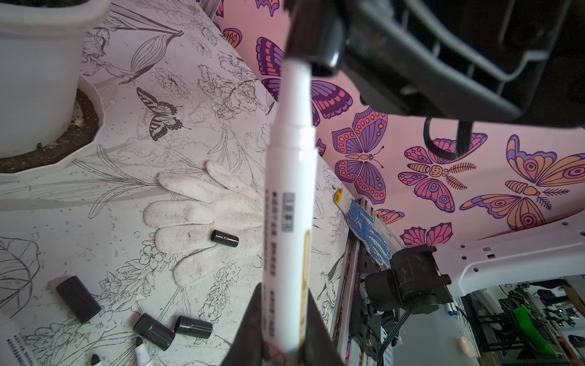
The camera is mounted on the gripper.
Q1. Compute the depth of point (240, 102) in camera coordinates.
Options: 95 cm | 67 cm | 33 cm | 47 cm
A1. 47 cm

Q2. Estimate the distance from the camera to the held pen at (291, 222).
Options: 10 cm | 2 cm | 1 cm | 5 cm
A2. 5 cm

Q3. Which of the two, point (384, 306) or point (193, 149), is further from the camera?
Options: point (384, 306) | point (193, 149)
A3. point (384, 306)

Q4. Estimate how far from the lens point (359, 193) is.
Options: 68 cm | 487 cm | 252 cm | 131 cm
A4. 68 cm

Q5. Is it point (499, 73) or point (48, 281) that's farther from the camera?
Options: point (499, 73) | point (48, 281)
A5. point (48, 281)

